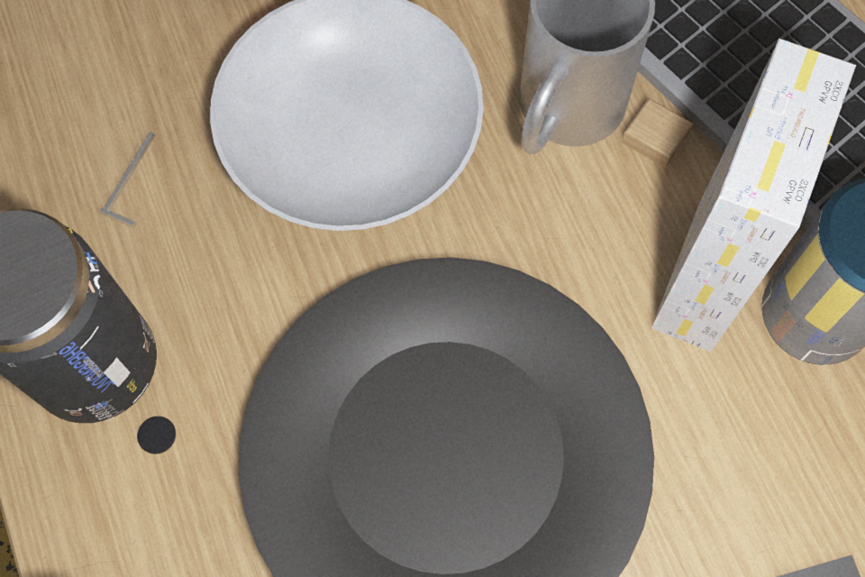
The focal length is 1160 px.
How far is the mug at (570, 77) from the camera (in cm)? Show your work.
Actual size: about 6.9 cm
Endpoints: (522, 77), (635, 77)
Apparent size = 635 - 522 = 113 px
Depth = focal length * actual size / apparent size = 1160 * 6.9 / 113 = 70.8 cm
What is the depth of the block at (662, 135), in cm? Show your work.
Actual size: about 3.3 cm
Endpoints: (633, 119), (680, 146)
Apparent size = sqrt((680 - 633)^2 + (146 - 119)^2) = 54 px
Depth = focal length * actual size / apparent size = 1160 * 3.3 / 54 = 70.9 cm
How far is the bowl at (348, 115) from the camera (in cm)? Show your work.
Actual size: about 16.6 cm
Endpoints: (211, 115), (482, 115)
Apparent size = 482 - 211 = 271 px
Depth = focal length * actual size / apparent size = 1160 * 16.6 / 271 = 71.1 cm
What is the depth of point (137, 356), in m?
0.64
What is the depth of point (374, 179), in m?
0.72
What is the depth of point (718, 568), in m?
0.64
